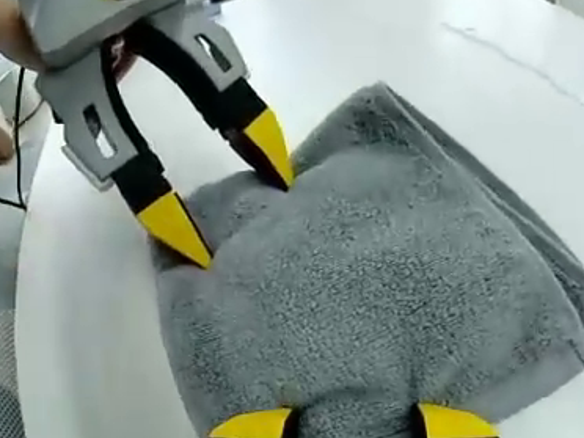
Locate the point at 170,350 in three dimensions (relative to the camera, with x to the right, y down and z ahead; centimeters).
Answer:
(-5.7, 5.7, 13.4)

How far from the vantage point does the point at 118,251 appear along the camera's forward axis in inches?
7.88

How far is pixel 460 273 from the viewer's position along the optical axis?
0.118 metres

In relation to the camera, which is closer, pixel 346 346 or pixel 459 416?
pixel 459 416

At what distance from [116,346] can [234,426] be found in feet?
0.354

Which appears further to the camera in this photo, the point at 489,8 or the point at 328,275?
the point at 489,8

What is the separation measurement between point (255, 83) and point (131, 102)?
167 millimetres

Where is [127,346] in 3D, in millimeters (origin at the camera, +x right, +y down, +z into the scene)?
(-93, 65, 157)

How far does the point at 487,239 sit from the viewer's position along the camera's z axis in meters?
0.122

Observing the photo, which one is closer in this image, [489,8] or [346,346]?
[346,346]

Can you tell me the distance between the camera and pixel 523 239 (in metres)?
0.117

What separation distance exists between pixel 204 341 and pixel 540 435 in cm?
15.7

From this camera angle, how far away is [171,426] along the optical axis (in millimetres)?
127

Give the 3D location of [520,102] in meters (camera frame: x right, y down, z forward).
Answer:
(0.202, -0.116, 0.239)

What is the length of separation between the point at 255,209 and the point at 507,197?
13.0 centimetres

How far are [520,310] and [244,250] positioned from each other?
0.407 feet

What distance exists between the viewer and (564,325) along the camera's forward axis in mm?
91

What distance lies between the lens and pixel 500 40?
34.1 centimetres

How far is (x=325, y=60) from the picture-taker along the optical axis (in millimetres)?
321

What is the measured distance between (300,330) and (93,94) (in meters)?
0.139

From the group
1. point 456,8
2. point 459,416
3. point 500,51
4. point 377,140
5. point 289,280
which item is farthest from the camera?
point 456,8

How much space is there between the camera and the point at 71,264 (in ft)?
0.678

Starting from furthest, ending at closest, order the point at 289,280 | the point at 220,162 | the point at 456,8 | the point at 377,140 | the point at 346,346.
the point at 456,8, the point at 220,162, the point at 377,140, the point at 289,280, the point at 346,346
